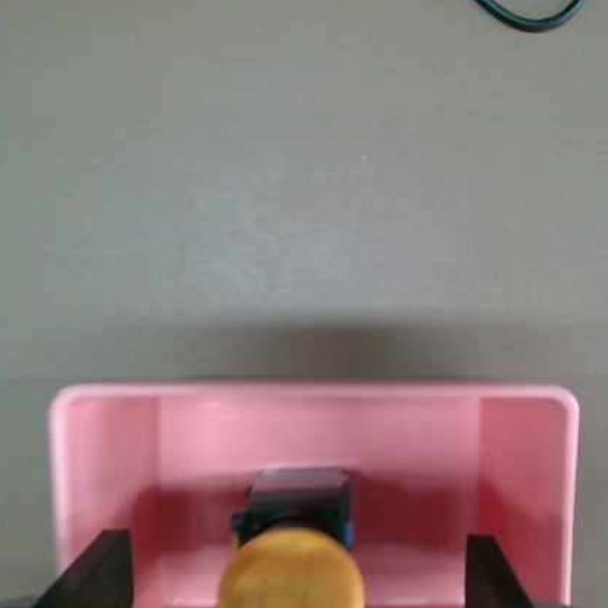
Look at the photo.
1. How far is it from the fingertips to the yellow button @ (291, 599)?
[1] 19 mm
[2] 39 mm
1
